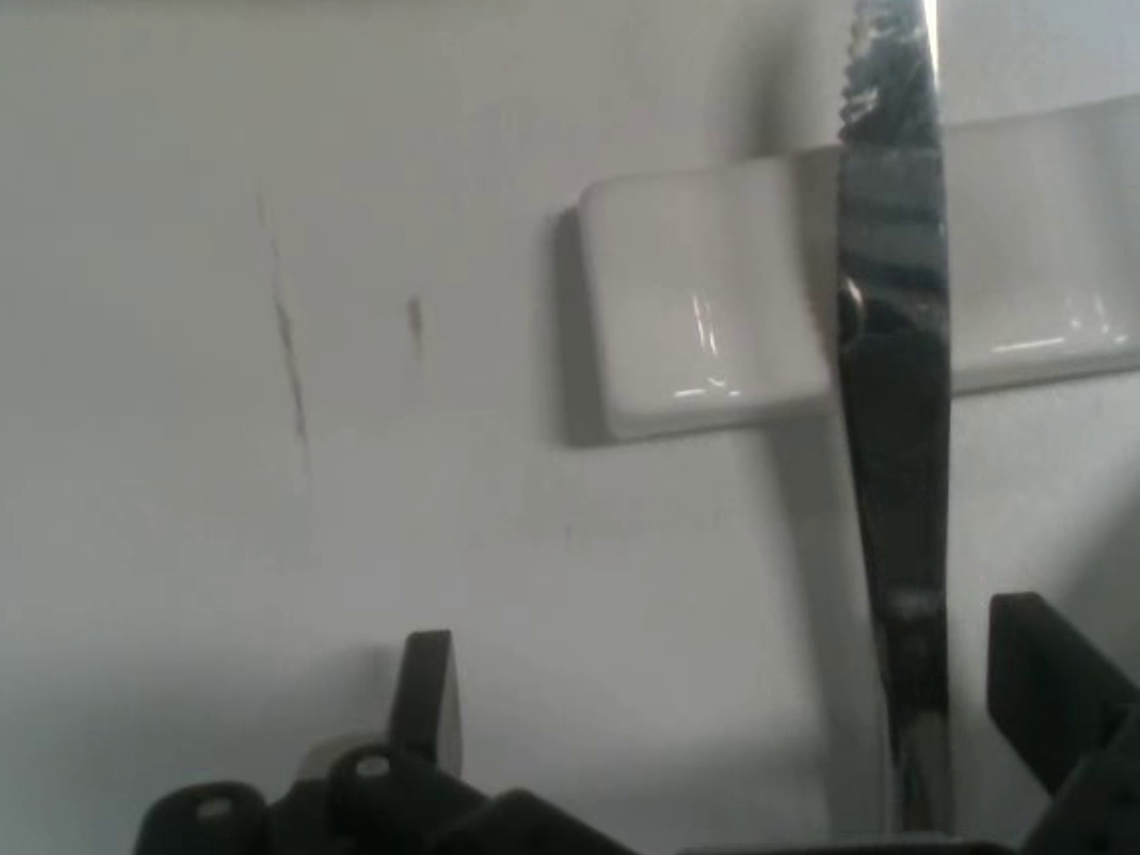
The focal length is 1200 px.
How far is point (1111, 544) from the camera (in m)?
0.205
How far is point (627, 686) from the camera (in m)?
0.210
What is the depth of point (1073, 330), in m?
0.190
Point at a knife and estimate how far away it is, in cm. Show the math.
Pixel: (893, 248)
Edge pixels: (843, 399), (949, 399)
Size in the image = 949 - 843 = 106 px
True size ~ 1.6 cm
Distance from the camera = focal length * true size / size in the image = 1200 * 1.6 / 106 = 18.1 cm
